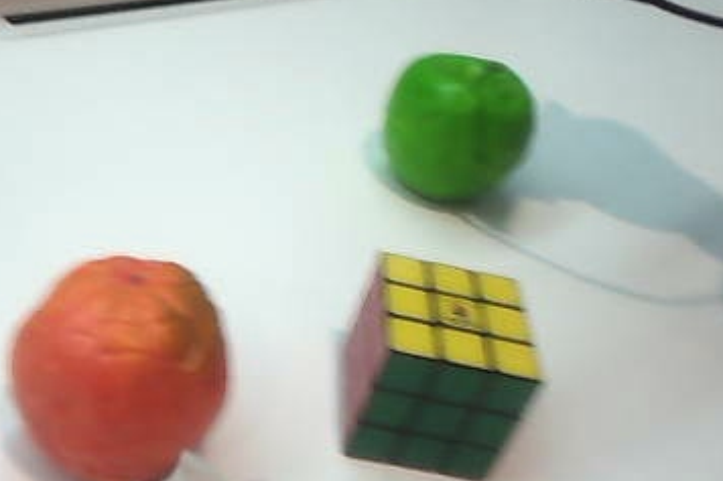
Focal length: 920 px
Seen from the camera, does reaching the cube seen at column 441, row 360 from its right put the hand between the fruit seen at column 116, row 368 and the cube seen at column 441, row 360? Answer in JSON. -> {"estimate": "no"}
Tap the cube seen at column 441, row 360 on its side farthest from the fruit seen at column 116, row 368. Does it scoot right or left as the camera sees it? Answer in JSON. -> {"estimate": "left"}
